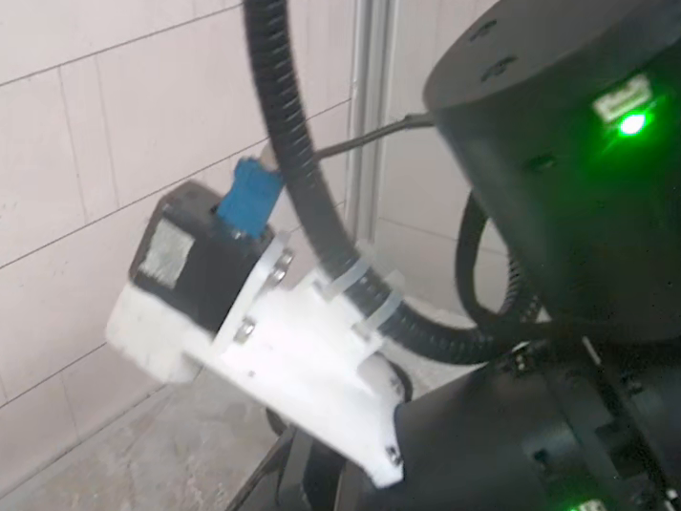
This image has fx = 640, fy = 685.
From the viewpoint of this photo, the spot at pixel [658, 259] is 14.1 cm away.
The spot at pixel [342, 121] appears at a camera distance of 84.4 cm.
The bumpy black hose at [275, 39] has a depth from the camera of 15.2 cm.
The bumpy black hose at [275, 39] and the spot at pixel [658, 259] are 8.6 cm apart.
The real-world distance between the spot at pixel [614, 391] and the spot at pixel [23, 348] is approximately 50.7 cm.
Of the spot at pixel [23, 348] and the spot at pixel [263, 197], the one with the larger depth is the spot at pixel [23, 348].
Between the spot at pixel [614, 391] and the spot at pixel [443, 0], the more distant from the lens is the spot at pixel [443, 0].
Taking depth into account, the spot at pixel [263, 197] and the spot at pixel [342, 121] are 68.0 cm apart.
